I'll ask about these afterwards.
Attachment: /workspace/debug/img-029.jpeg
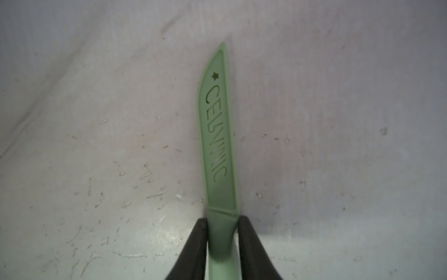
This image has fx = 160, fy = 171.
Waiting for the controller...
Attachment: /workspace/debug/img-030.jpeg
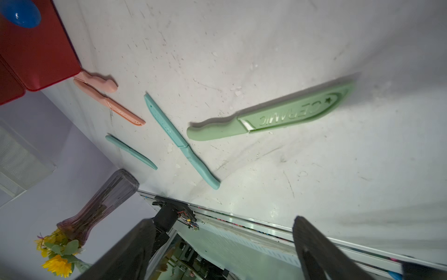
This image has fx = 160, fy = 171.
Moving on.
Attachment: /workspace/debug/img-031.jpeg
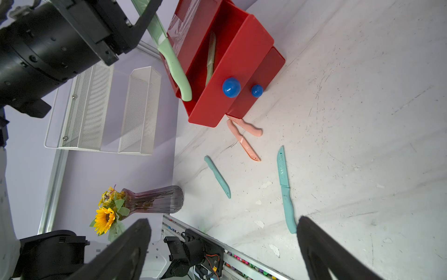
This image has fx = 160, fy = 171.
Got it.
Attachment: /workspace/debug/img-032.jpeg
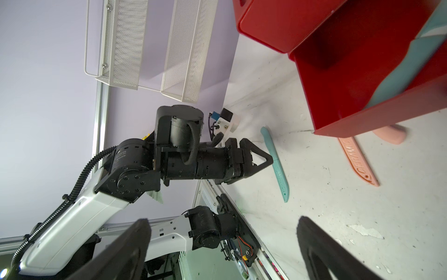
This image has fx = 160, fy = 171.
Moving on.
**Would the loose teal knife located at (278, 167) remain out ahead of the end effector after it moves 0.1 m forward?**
Yes

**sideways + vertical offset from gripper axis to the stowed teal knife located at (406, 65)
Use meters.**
0.170 to the right; 0.078 up

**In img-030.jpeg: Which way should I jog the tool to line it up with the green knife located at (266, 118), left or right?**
right

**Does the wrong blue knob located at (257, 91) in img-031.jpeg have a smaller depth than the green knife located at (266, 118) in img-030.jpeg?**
No

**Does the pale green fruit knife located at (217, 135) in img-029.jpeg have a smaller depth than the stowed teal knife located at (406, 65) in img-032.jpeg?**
Yes

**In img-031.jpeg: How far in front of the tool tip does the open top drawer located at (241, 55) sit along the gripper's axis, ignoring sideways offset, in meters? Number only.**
0.214

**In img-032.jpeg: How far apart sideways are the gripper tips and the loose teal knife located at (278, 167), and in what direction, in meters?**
0.128 to the right

